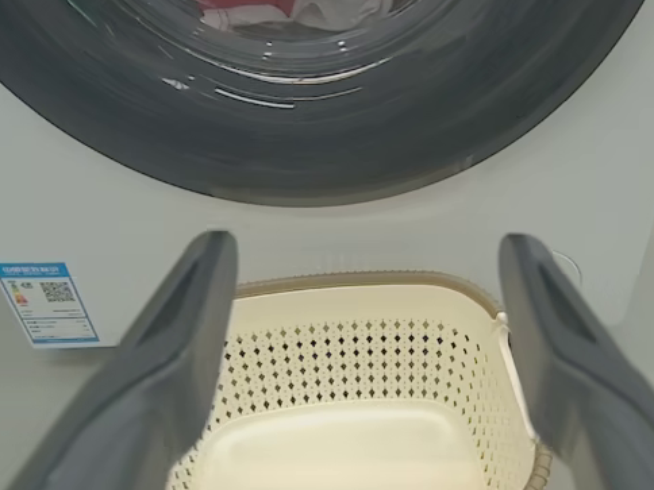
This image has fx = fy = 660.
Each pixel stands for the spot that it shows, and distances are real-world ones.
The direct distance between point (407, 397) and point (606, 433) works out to 55.9 cm.
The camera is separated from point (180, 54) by 45.9 cm.
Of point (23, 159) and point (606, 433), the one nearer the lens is point (606, 433).
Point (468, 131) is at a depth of 44.4 cm.
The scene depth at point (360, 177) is 47.3 cm.
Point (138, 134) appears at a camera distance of 46.0 cm.
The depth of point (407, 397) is 61.4 cm.
